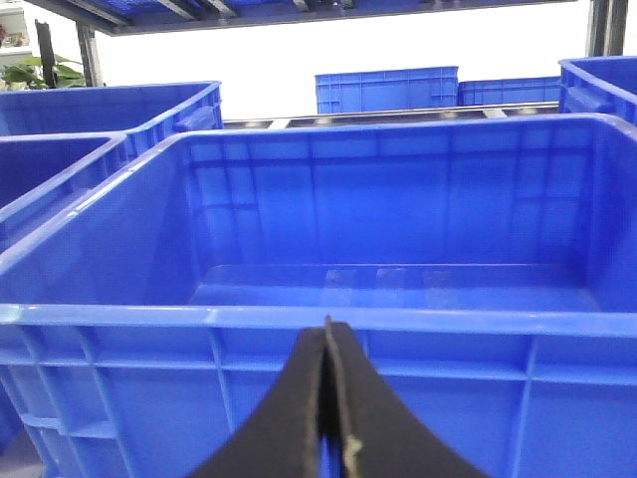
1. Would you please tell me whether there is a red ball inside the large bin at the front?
No, there is no red ball visible inside the bin.
2. Kindly provide the distance between the point at (192, 82) and the empty box seen at (299, 319). Use meters. Answer in a sentence.
The empty box seen at (299, 319) lies at a distance from the point at (192, 82) of about 0.706 metres.
3. What is the distance between the camera and the point at (421, 195) (meters)? Answer in a sentence.
The image puts the point at (421, 195) at a depth of 0.506 metres.
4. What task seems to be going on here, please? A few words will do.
Reaching toward a storage bin
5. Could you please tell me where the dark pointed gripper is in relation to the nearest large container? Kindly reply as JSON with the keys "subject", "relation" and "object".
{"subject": "dark pointed gripper", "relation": "in front of", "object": "large blue bin"}
6. Which of these is closer to the viewer: the point at (55, 366) or the point at (262, 173)? Answer in a sentence.
Of the two, the point at (55, 366) and the point at (262, 173), the one nearest the camera is the point at (55, 366).
7. I need to know: is the empty box seen at (299, 319) over 0.5 metres from the camera? Yes or no?
No
